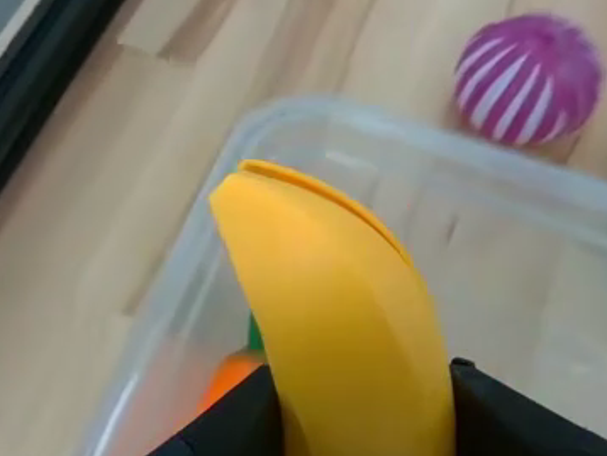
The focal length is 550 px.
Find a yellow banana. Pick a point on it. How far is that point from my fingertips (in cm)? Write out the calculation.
Where the fingertips would meet: pixel (361, 389), depth ≈ 11.0 cm
Yellow banana: pixel (339, 338), depth ≈ 7.9 cm
Forward = object depth - fingertip depth = 7.9 - 11.0 = -3.1 cm
Right of the fingertips ≈ -0.6 cm
Down from the fingertips ≈ -1.3 cm
Total distance = √(forward² + right² + down²) = √((-3.1)² + (-0.6)² + (-1.3)²) = 3.4 cm
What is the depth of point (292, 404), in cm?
8.4
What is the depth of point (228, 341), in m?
0.210
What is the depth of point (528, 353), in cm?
20.9
